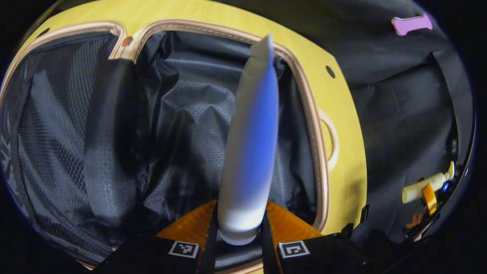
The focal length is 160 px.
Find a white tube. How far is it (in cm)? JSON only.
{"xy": [251, 143], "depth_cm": 8.5}
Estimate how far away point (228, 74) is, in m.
0.221
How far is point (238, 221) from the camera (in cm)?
9.2
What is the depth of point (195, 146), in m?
0.174
